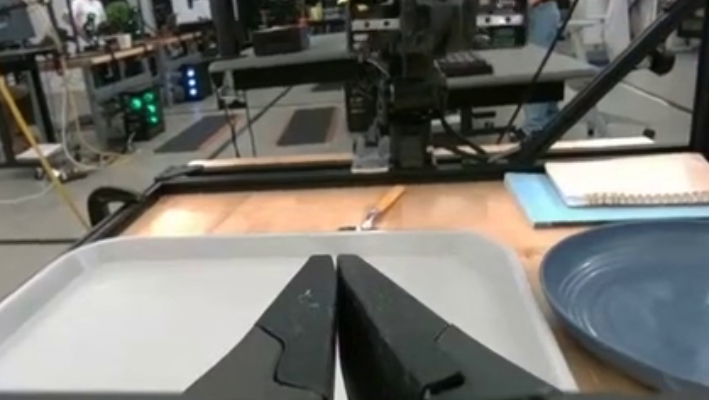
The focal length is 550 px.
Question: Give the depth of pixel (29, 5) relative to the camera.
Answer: approx. 165.9 inches

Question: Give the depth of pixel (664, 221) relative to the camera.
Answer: approx. 20.3 inches

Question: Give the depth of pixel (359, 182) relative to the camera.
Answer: approx. 30.0 inches

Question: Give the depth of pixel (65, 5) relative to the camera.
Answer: approx. 194.0 inches

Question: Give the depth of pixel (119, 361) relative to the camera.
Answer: approx. 16.1 inches

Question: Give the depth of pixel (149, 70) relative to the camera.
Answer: approx. 204.2 inches

